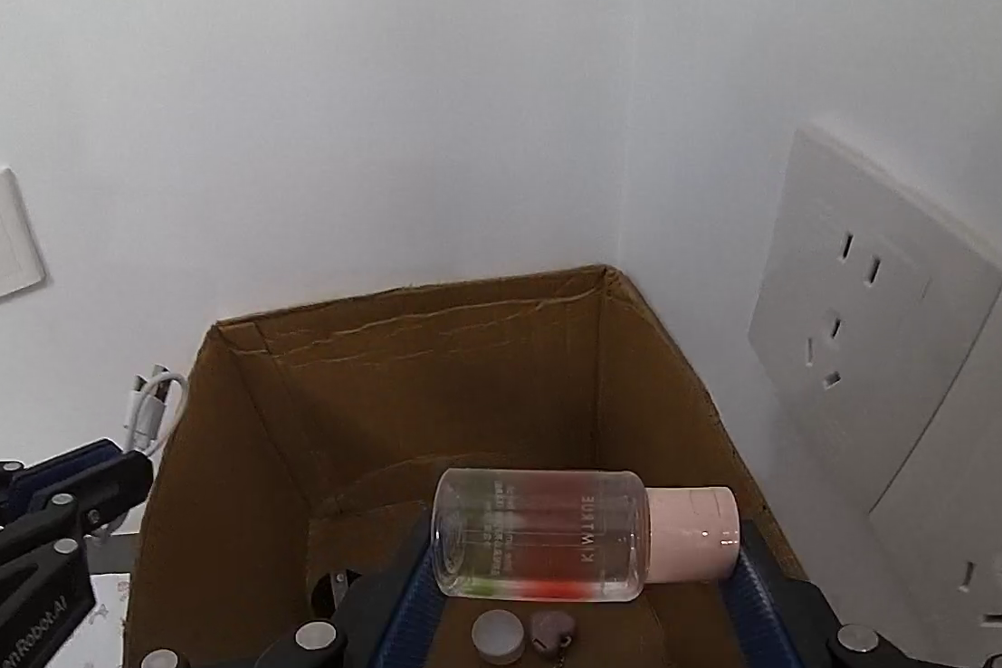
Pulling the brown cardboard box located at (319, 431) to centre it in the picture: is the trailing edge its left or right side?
Left
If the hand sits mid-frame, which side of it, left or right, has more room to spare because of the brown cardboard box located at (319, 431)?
Right
